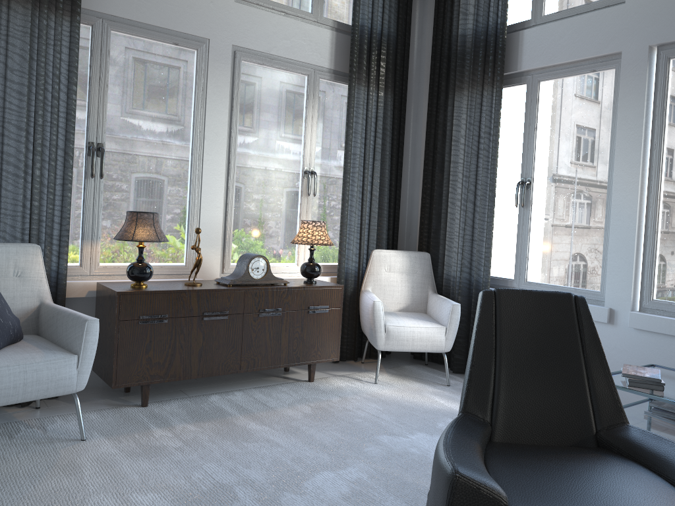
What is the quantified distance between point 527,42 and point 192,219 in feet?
8.09

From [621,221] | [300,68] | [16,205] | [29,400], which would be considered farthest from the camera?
[300,68]

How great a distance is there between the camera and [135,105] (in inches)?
133

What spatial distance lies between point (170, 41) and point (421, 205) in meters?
2.14

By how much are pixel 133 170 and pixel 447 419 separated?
224 centimetres

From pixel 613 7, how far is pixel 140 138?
286 centimetres

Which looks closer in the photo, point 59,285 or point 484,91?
point 59,285

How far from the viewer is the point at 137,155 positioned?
3393 mm

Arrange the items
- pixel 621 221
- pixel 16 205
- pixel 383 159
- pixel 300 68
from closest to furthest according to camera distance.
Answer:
1. pixel 16 205
2. pixel 621 221
3. pixel 300 68
4. pixel 383 159

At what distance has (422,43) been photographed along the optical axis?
4657 mm

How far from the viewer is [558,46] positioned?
145 inches

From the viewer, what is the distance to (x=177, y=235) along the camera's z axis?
3564 mm

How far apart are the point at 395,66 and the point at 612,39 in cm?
153

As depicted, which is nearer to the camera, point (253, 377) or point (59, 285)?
point (59, 285)

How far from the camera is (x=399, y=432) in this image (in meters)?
2.85

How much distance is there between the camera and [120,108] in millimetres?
3322

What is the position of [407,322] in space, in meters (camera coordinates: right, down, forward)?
(0.45, 0.60, 3.74)

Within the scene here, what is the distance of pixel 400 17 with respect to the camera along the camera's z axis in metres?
4.35

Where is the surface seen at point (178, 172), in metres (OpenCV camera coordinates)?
(-0.97, -0.35, 3.55)

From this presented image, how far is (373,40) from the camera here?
4185 millimetres

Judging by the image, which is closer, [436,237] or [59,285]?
[59,285]

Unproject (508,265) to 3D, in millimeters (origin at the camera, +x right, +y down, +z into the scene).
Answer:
(1172, 244, 4001)

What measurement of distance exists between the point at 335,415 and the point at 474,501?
173 cm
